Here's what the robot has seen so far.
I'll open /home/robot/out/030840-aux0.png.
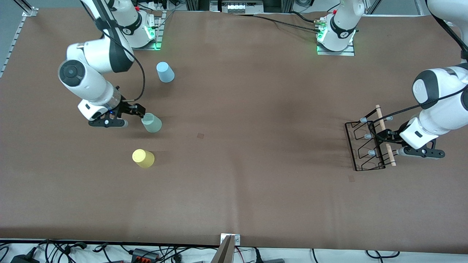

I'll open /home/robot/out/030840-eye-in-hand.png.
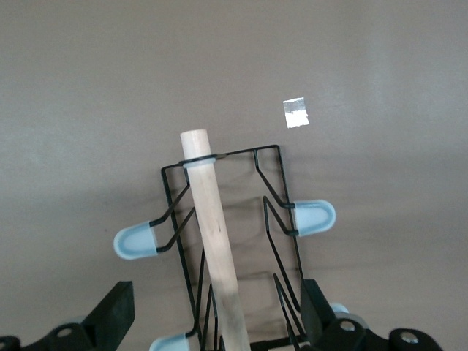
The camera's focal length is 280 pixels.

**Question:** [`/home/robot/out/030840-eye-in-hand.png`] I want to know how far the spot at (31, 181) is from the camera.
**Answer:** 31.9 cm

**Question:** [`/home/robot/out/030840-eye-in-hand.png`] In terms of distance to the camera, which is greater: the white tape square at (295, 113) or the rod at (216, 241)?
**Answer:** The white tape square

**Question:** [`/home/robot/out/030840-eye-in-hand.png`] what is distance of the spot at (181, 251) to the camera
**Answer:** 32.3 cm

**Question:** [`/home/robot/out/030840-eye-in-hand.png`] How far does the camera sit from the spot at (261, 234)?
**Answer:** 32.0 cm

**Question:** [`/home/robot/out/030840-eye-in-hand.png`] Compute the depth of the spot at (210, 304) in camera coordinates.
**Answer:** 32.7 cm

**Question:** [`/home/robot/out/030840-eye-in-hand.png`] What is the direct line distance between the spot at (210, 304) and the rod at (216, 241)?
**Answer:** 21.7 cm

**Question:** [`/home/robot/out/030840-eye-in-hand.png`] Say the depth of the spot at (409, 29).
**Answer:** 29.9 cm

